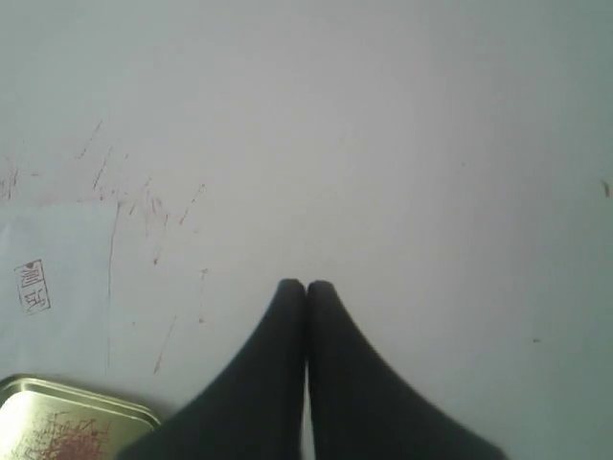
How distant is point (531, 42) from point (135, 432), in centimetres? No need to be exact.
I'd say 47cm.
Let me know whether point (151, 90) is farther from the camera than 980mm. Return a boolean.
False
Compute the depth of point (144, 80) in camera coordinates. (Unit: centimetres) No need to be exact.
About 44cm.
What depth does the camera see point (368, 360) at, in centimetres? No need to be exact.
Its depth is about 8cm.
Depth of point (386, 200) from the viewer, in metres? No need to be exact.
I'd estimate 0.39m.
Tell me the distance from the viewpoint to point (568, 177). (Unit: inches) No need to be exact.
The depth is 16in.
